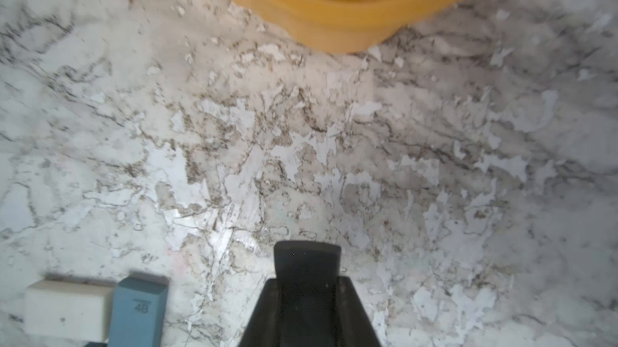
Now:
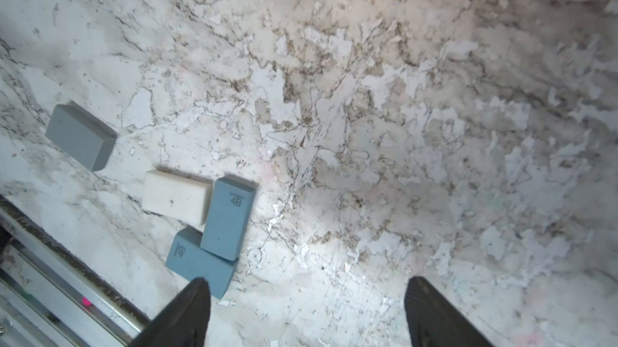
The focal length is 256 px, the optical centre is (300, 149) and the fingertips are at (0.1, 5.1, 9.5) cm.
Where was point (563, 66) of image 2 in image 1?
[462, 119]
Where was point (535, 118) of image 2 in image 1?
[445, 173]
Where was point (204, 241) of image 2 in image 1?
out of view
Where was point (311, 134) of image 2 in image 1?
[223, 215]
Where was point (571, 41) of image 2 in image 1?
[465, 95]
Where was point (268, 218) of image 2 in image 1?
[186, 316]
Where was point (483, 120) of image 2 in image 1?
[397, 180]
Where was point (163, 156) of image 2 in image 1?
[52, 262]
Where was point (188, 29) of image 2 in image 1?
[66, 112]
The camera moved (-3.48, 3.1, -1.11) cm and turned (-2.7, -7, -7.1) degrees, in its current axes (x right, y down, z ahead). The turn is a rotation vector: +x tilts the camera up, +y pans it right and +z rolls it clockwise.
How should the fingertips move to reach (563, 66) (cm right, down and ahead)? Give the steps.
In image 1: (462, 119)
Lens distortion: small
Corrected for the turn = (462, 119) rotated by (2.7, 7, 7.1) degrees = (514, 128)
Shift in y = 128 - 66 = 62 px
Pixels from centre = 128 - 149 = -21 px
Depth = (focal length * move down - pixels from centre * move ahead) / shift = (256 * 3.1 - (-21) * (-1.11)) / 62 = (793.6 - 23.31) / 62 = 770.29 / 62 = 12.4 cm
Right of the camera: about 12.8 cm
Down from the camera: about -3.8 cm
Offset = (right, down, depth) - fingertips = (12.8, -3.8, 12.4) - (0.1, 5.1, 9.5) = (12.7, -8.9, 2.9) cm
If I closed now, would that point be between the fingertips? no
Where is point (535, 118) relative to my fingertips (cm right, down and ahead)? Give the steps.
In image 1: (445, 173)
Lens distortion: small
Corrected for the turn = (445, 173) rotated by (2.7, 7, 7.1) degrees = (485, 183)
Shift in y = 183 - 118 = 65 px
Pixels from centre = 183 - 149 = 34 px
Depth = (focal length * move down - pixels from centre * move ahead) / shift = (256 * 3.1 - 34 * (-1.11)) / 65 = (793.6 - (-37.74)) / 65 = 831.34 / 65 = 12.8 cm
Right of the camera: about 11.8 cm
Down from the camera: about -1.4 cm
Offset = (right, down, depth) - fingertips = (11.8, -1.4, 12.8) - (0.1, 5.1, 9.5) = (11.7, -6.5, 3.3) cm
If I closed now, would that point be between the fingertips? no
